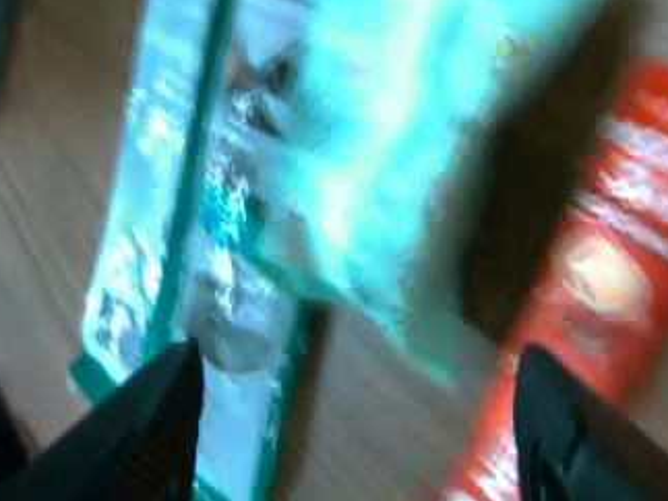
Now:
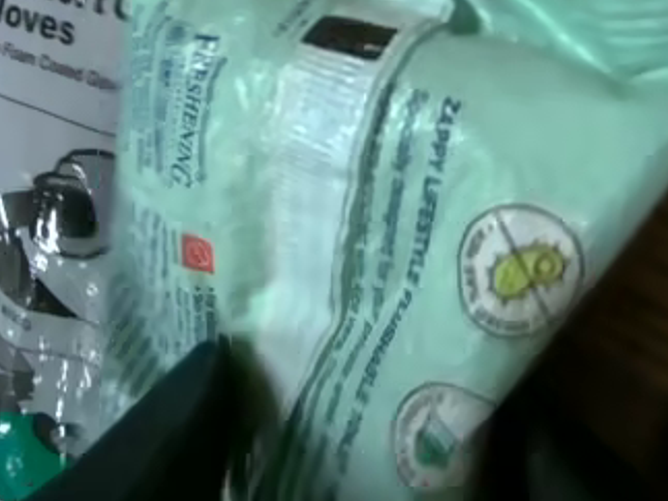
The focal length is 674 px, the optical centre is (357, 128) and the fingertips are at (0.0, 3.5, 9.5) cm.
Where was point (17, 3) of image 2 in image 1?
out of view
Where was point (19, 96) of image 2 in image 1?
[269, 11]
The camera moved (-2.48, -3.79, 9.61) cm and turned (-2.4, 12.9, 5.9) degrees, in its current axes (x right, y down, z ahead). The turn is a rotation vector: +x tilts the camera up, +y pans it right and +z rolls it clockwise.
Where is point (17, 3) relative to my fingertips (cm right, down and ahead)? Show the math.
Match in image 1: out of view, so can't triangulate
Depth by eye ≈ 12.3 cm
Right of the camera = (x - centre x) * depth / focal length = (17 - 357) * 12.3 / 674 = -6.2 cm
Down from the camera = (y - centre y) * depth / focal length = (3 - 128) * 12.3 / 674 = -2.3 cm
From the fingertips = (right, down, depth) - fingertips = (-6.2, -2.3, 12.3) - (0.0, 3.5, 9.5) = (-6.2, -5.8, 2.8) cm
Would closing now pinch that exact spot? no
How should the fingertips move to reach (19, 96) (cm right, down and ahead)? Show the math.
Match in image 1: (269, 11)
Lens distortion: small
Without the rotation = (269, 11) rotated by (2.4, -12.9, -5.9) degrees = (92, -8)
Shift in y = -8 - 96 = -104 px
Pixels from centre = -8 - 128 = -136 px
Depth = (focal length * move down - pixels from centre * move ahead) / shift = (674 * (-3.79) - (-136) * 9.61) / (-104) = (-2554.46 - (-1306.96)) / (-104) = -1247.5 / (-104) = 12.0 cm
Right of the camera = (x - centre x) * depth / focal length = (19 - 357) * 12.0 / 674 = -6.0 cm
Down from the camera = (y - centre y) * depth / focal length = (96 - 128) * 12.0 / 674 = -0.6 cm
From the fingertips = (right, down, depth) - fingertips = (-6.0, -0.6, 12.0) - (0.0, 3.5, 9.5) = (-6.0, -4.1, 2.5) cm
Would closing now pinch that exact spot? no
